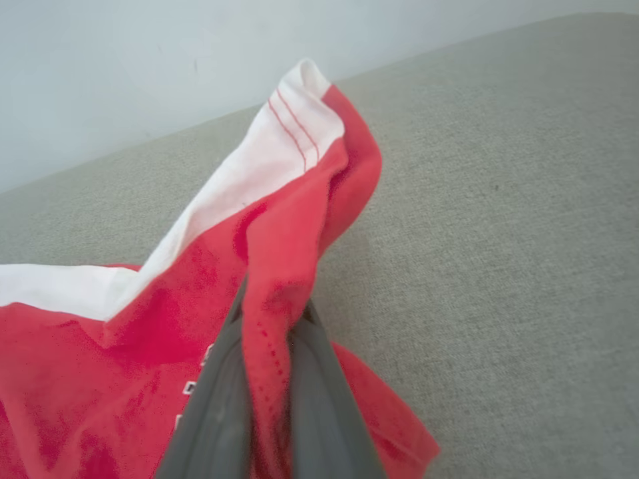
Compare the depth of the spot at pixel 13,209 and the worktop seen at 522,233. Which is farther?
The spot at pixel 13,209

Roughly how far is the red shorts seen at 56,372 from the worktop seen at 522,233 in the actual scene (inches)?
9.0 inches

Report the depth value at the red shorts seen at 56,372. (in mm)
137 millimeters

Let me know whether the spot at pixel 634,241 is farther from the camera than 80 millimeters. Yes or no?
Yes

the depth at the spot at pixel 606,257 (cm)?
15.3 centimeters

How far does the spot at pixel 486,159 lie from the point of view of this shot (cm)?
19.6 centimeters

